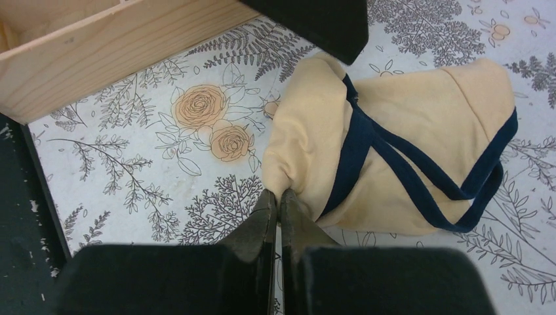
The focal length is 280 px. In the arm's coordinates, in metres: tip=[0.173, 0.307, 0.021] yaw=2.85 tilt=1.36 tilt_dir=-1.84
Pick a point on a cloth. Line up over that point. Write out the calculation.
Cloth: at (444, 107)
Going straight down, the gripper lands at: (279, 195)
Gap right in the image ≈ 0.093 m
Gap up in the image ≈ 0.045 m
Image right, in the arm's axes = (cos(yaw), sin(yaw)) = (cos(2.85), sin(2.85)) = (-0.958, 0.287)
Image up, in the arm's axes = (-sin(yaw), cos(yaw)) = (-0.287, -0.958)
Move = gap right × image right + gap up × image up = 0.093 × (-0.958, 0.287) + 0.045 × (-0.287, -0.958) = (-0.102, -0.016) m
New position = tip + move = (0.173, 0.307) + (-0.102, -0.016) = (0.071, 0.291) m
Distance to move = √((-0.102)² + (-0.016)²) = 0.103 m
Lined up already (within 0.02 m)? 0.103 ≥ 0.02, so no
